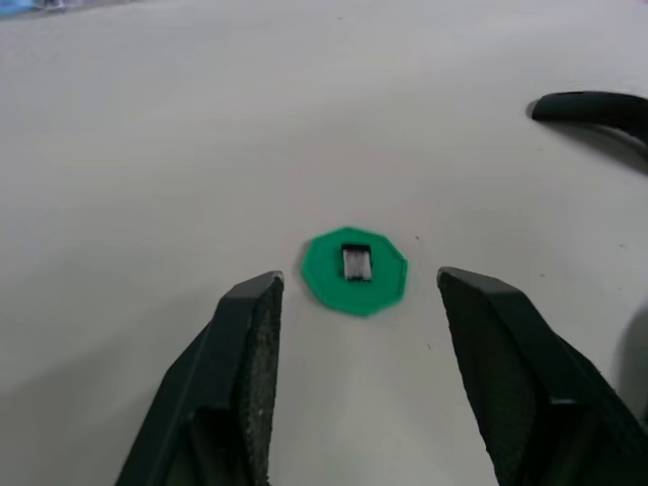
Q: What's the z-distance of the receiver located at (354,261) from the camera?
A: 7.4 in
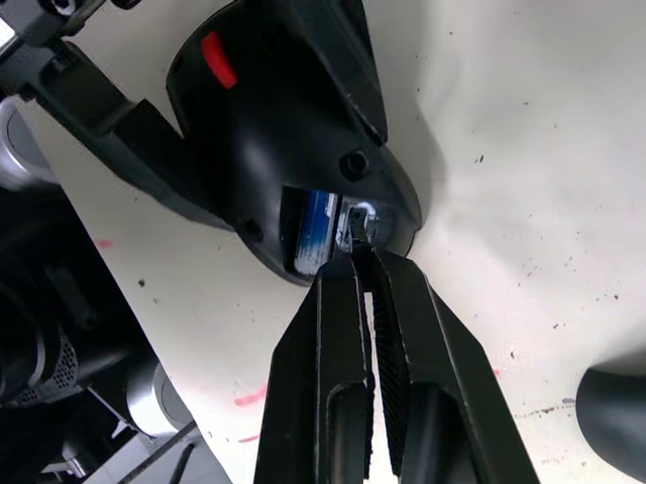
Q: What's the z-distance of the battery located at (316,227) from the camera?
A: 5.1 in
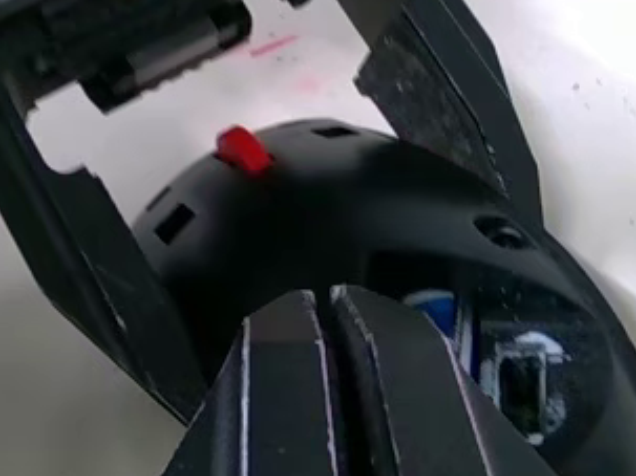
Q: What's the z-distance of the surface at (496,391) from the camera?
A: 4.7 in
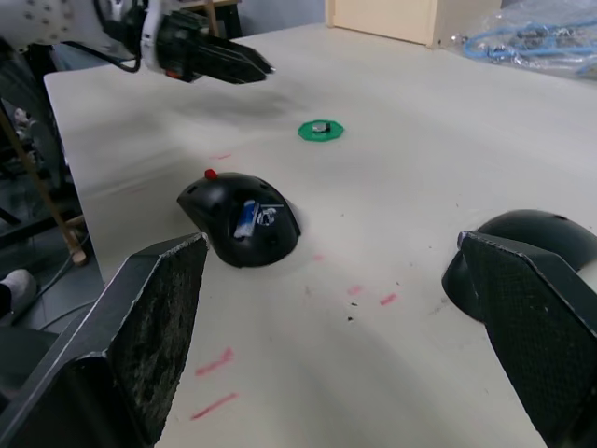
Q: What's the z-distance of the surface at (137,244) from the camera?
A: 10.4 in
